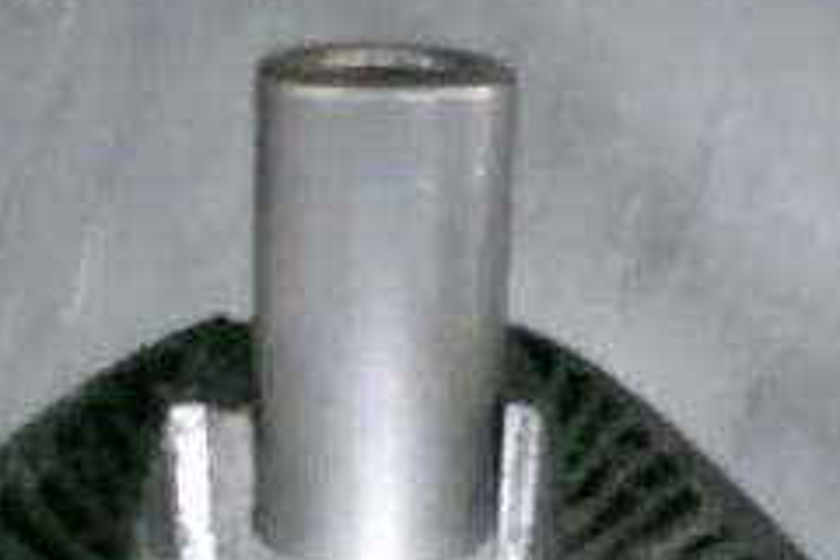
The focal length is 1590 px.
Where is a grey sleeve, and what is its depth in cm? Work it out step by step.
Position in the image: (383, 236)
Endpoints: (253, 311), (505, 315)
Size in the image = sqrt((505 - 253)^2 + (315 - 311)^2) = 252 px
Real size: about 2.0 cm
Depth = focal length * real size / size in the image = 1590 * 2.0 / 252 = 12.6 cm
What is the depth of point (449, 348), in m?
0.123
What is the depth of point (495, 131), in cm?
12.4
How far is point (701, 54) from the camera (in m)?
0.231
